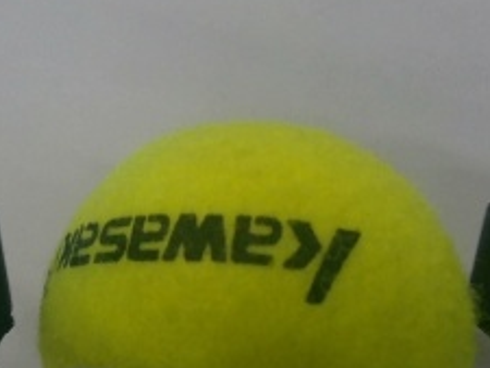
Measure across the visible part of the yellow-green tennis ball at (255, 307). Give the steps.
True size: about 5.6 cm
Opposite edges: (44, 307), (471, 307)
Size in pixels = 471 - 44 = 427 px
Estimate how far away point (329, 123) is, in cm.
12.8
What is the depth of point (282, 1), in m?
0.144
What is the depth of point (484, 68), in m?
0.125
